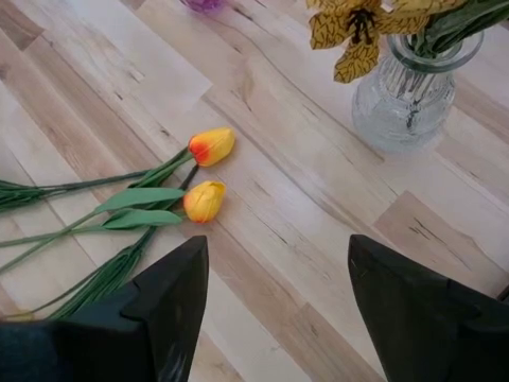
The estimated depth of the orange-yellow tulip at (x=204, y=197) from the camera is 12.0 inches.
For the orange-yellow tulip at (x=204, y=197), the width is 1.4 inches.
